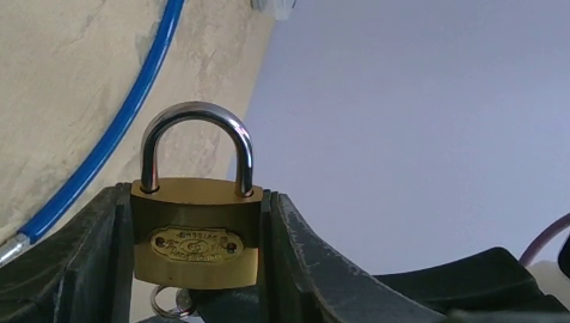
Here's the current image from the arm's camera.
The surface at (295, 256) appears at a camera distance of 9.6 centimeters.
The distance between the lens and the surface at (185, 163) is 56.3 centimeters.
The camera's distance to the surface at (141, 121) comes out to 42.6 centimeters.
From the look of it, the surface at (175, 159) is 52.7 centimeters from the camera.
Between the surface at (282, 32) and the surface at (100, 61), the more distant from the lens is the surface at (282, 32).
